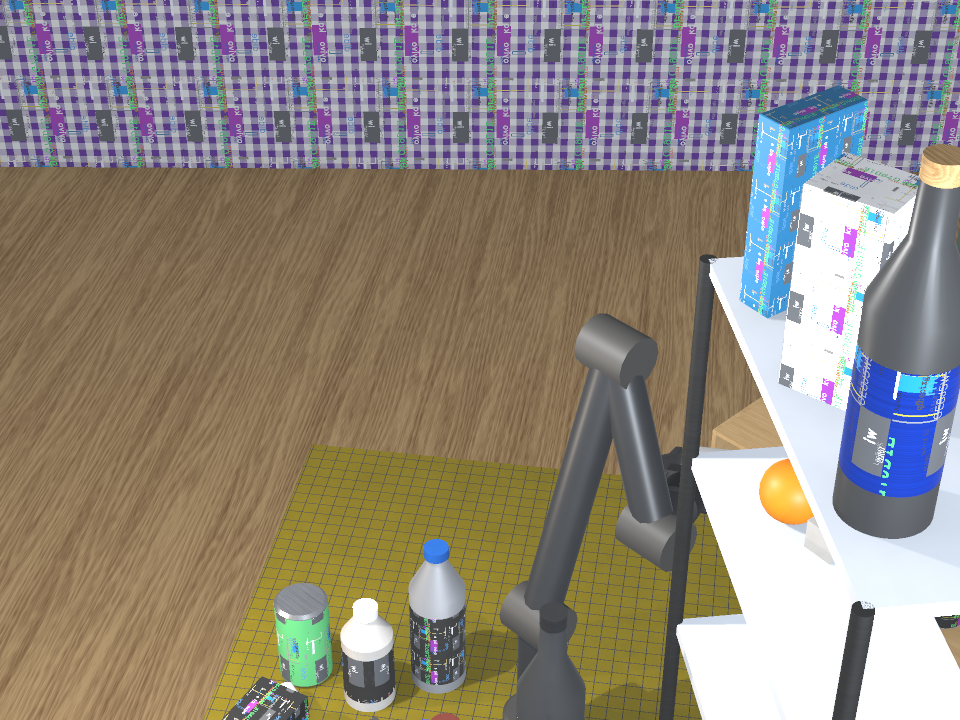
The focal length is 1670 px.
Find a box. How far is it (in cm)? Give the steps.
Pixel: (780, 180)
Edges: (784, 310), (816, 93)
Size in the image = √((816 - 784)² + (310 - 93)²) = 219 px
True size ≈ 19.5 cm
Depth = focal length · true size / size in the image = 1670 · 19.5 / 219 = 148.7 cm
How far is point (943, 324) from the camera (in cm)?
113.3
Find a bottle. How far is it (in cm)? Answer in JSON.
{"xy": [906, 368], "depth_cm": 115.3}
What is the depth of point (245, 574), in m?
3.522
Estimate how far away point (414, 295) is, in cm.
440.6
